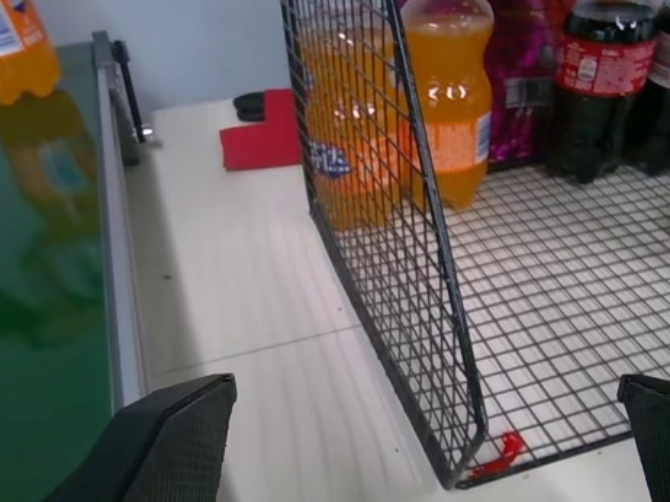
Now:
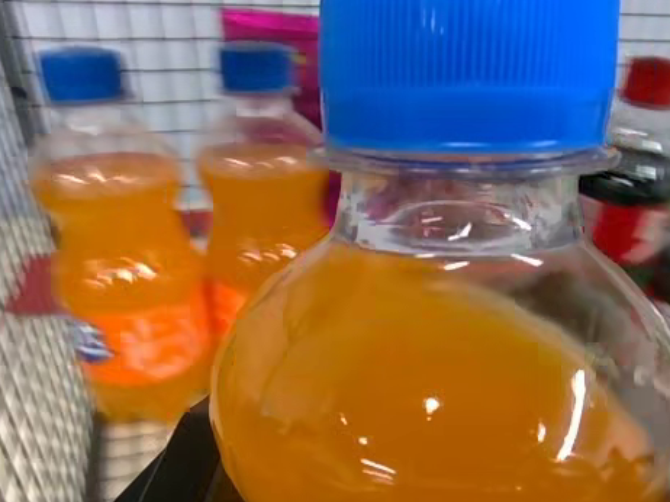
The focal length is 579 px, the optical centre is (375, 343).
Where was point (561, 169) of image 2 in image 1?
out of view
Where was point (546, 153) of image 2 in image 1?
out of view
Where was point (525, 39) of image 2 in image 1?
out of view
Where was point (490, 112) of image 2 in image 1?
out of view
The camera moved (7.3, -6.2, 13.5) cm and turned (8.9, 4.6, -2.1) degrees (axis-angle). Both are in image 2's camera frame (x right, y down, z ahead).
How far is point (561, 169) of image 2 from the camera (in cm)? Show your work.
Same point in image 1: out of view, so can't triangulate
Estimated depth ≈ 6.1 cm
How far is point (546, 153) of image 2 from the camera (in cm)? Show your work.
Same point in image 1: out of view, so can't triangulate
Estimated depth ≈ 5.9 cm
